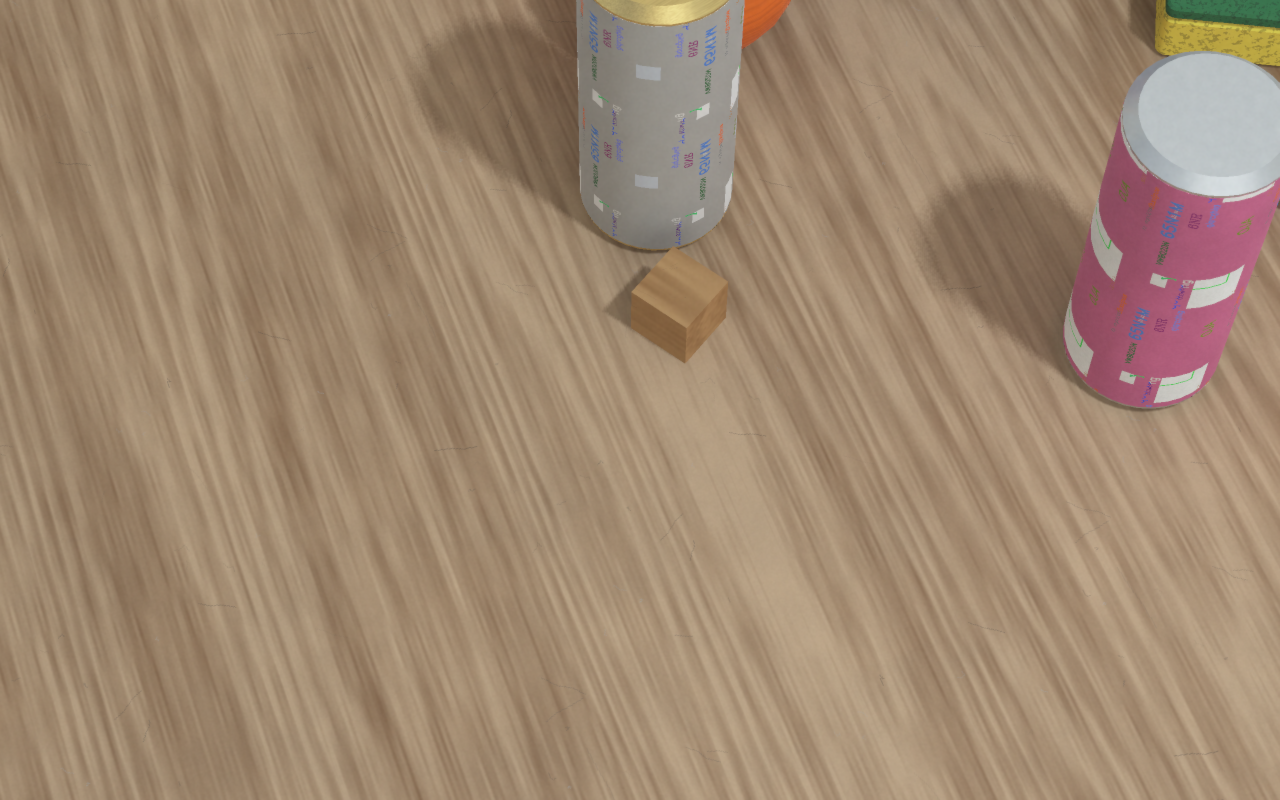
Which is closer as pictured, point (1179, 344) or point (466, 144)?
point (1179, 344)

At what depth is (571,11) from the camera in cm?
99.8

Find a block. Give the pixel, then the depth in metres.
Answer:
(679,304), 0.909 metres

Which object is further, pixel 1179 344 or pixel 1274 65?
pixel 1274 65

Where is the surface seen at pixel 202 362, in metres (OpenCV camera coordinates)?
(-0.147, -0.013, 0.923)

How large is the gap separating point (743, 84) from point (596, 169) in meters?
0.091

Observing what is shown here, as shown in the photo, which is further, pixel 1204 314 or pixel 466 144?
pixel 466 144

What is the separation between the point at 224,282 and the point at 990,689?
29.5 cm

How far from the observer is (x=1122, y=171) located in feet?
2.702

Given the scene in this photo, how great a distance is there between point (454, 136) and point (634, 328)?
0.336ft

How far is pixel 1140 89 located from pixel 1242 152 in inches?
1.42

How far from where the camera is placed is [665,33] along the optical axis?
2.744 feet

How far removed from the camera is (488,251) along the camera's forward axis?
946mm

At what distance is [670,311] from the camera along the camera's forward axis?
90.7 cm

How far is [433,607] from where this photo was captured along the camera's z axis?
0.879 meters

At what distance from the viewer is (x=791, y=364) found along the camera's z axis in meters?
0.925

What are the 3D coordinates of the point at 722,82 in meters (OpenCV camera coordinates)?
(0.026, -0.101, 0.873)

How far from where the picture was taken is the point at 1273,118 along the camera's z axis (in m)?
0.812
